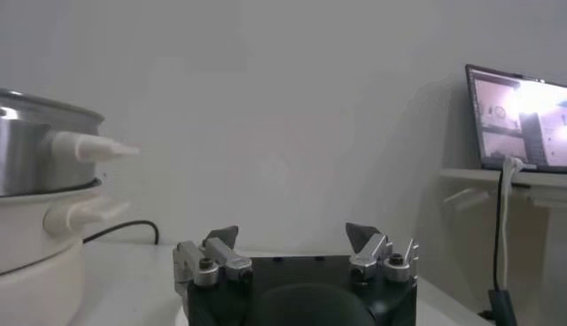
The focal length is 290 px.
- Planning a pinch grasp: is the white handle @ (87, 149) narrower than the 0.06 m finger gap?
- Yes
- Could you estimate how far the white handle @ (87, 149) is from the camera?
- Around 24.4 cm
